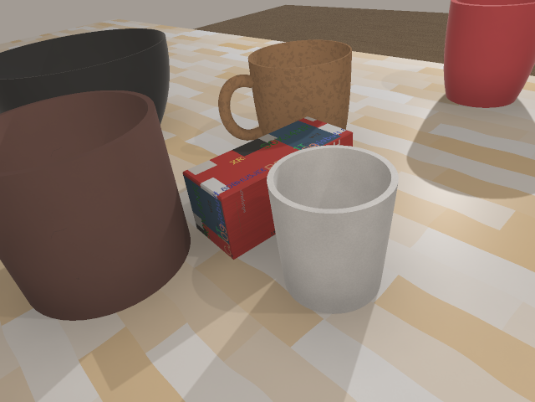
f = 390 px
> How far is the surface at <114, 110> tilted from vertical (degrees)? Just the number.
0
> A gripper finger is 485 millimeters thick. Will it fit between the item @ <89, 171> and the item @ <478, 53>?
No.
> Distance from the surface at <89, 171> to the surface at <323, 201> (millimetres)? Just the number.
124
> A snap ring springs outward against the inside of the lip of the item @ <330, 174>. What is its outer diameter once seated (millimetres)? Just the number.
55
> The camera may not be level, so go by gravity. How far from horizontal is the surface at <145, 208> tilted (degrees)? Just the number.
90
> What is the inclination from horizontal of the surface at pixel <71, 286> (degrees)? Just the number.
90
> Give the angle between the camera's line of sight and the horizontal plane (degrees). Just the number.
34
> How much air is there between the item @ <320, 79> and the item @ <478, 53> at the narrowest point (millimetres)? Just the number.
122
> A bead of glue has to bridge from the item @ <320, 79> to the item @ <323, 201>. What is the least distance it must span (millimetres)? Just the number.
97
